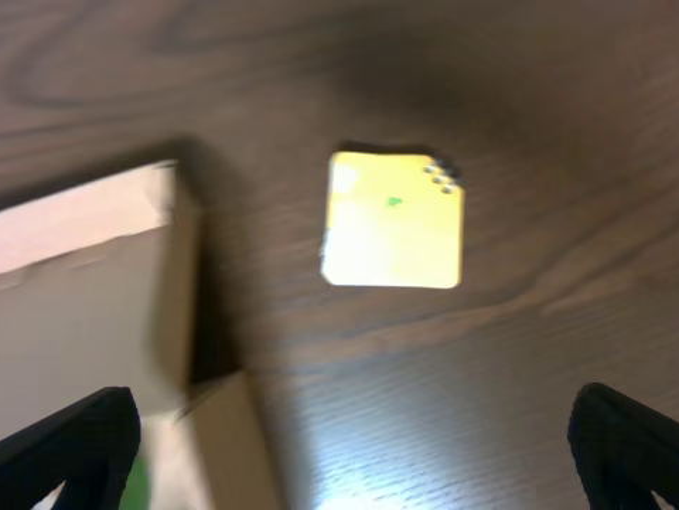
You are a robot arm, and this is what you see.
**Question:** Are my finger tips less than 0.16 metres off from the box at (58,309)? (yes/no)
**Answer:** No

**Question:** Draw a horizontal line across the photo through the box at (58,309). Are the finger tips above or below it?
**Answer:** Below

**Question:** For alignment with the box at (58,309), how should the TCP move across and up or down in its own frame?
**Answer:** Left: 0.167 metres, down: 0.065 metres

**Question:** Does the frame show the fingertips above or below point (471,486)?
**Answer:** Above

